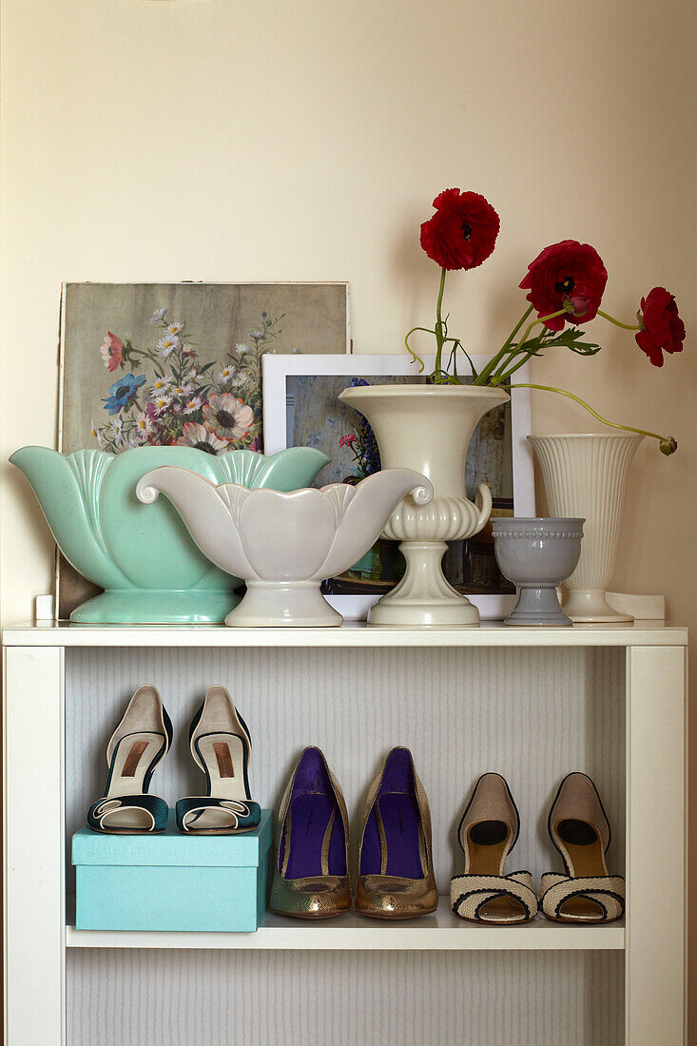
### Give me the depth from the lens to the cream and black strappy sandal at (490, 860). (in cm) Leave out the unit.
155.0

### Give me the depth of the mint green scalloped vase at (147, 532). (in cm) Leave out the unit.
146.8

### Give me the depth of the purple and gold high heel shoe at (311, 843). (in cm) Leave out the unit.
153.4

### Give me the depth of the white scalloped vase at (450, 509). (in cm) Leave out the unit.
148.0

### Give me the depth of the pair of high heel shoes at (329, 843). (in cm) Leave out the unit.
153.9

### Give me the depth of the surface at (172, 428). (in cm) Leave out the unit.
161.3

